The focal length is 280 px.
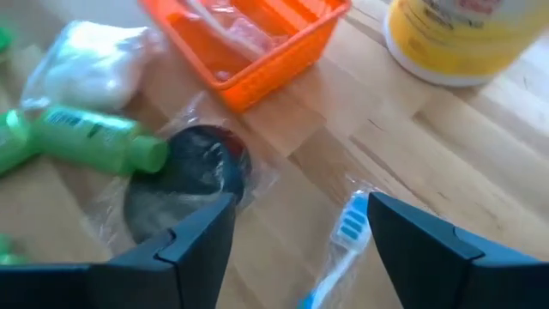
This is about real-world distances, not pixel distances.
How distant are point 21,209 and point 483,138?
33.6cm

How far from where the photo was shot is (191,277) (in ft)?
0.212

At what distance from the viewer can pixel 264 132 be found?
0.692ft

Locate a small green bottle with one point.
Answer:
[95,138]

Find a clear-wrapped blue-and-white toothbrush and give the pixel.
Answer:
[339,250]

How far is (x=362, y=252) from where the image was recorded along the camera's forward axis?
17.5cm

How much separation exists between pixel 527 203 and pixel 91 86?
319 millimetres

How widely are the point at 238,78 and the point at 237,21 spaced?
0.085m

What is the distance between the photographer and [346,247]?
172 millimetres

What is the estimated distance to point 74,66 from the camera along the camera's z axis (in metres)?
0.212

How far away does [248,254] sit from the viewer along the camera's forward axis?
17.7 cm

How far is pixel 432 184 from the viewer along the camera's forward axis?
19.1cm

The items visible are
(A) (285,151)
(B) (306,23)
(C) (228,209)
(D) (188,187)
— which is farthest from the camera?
(B) (306,23)

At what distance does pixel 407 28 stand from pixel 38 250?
0.978 ft

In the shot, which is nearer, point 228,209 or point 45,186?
point 228,209

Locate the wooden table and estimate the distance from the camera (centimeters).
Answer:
(446, 154), 20.0 centimeters

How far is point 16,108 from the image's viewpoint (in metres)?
0.227

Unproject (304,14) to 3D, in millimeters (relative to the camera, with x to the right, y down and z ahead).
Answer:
(20, -112, 222)

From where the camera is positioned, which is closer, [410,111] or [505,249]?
[505,249]

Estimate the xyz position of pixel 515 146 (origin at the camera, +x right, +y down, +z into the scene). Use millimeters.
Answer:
(172, -6, 200)
